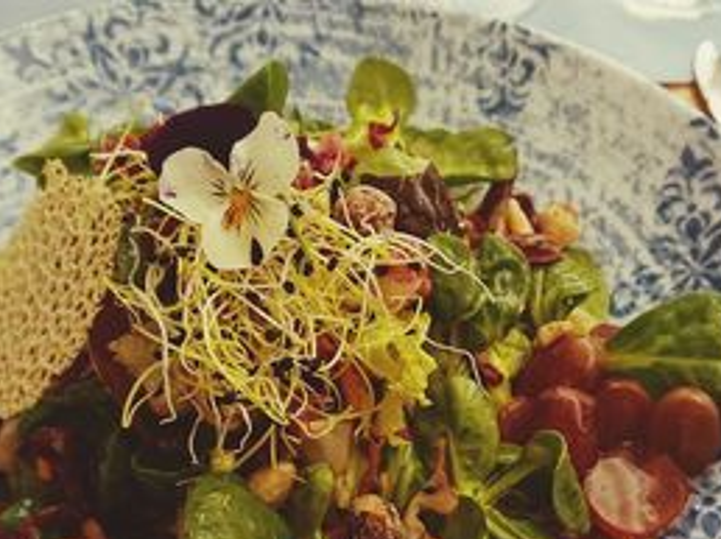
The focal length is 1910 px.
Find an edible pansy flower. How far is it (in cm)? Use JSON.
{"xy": [236, 194], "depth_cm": 35.7}
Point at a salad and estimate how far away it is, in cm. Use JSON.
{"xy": [280, 428], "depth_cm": 37.5}
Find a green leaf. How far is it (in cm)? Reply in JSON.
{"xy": [697, 353], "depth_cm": 40.6}
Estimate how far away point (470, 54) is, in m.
0.465
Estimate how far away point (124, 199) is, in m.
0.375
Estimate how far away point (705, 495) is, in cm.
39.8
